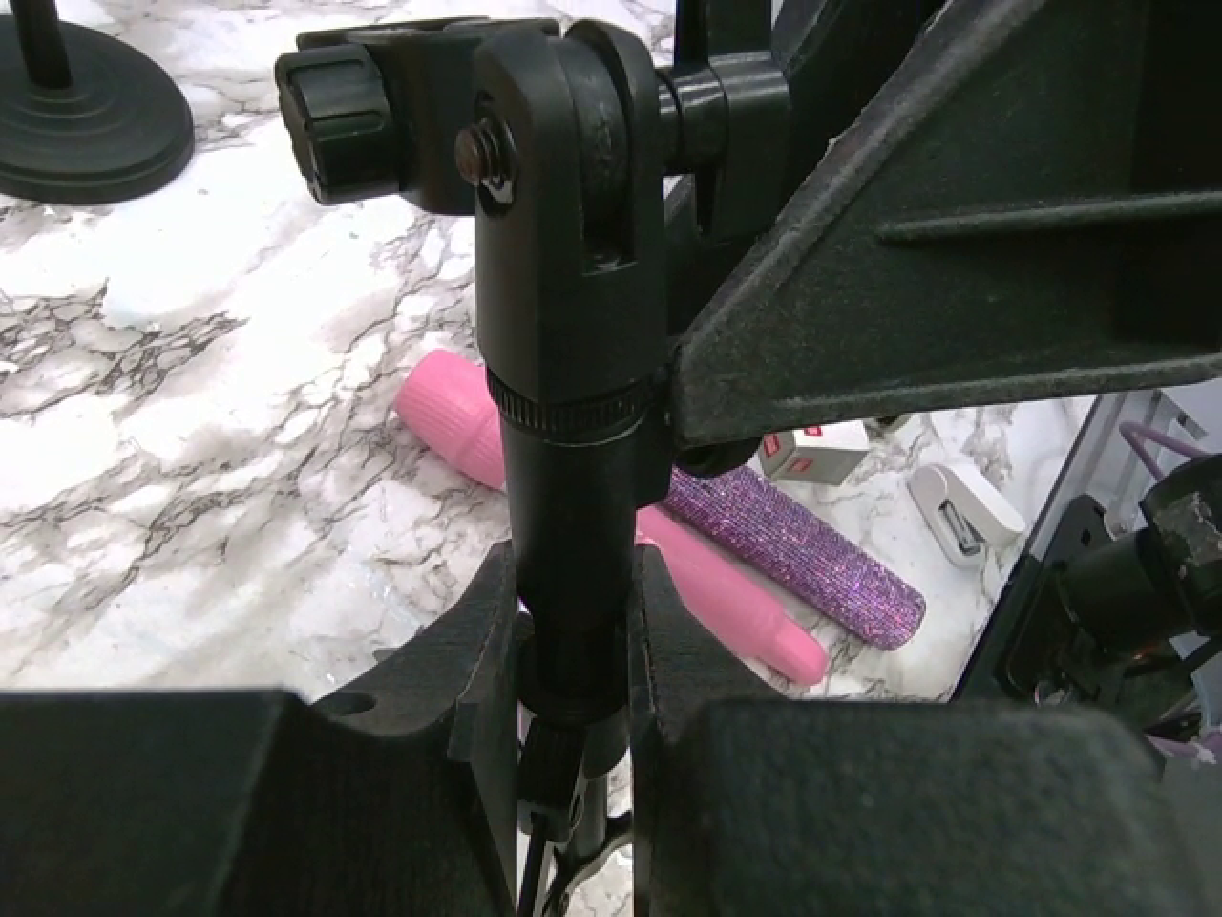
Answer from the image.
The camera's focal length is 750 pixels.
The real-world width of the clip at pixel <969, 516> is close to 6.0 cm.
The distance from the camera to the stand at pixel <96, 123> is 34.5 cm.
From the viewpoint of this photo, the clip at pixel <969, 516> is 44.4 cm away.
